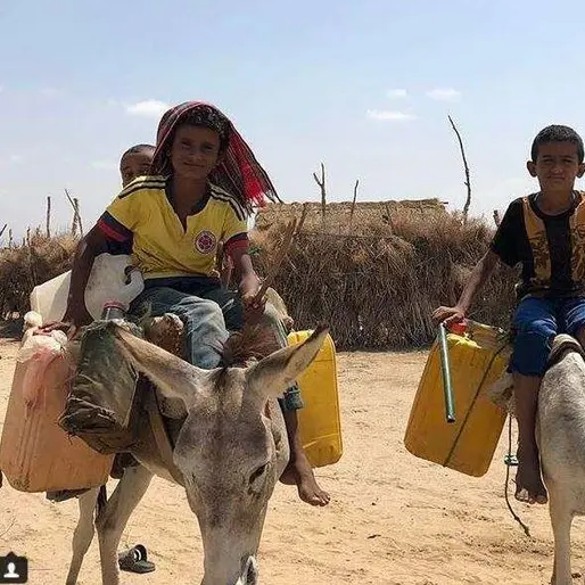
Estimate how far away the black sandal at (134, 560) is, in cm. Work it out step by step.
Edge pixels: (118, 563), (154, 564)
True size: about 23.4 cm
Size in pixels = sqrt((154 - 118)^2 + (564 - 563)^2) = 36 px
Focal length: about 760 px
Distance = focal length * true size / size in pixels = 760 * 23.4 / 36 = 494.0 cm
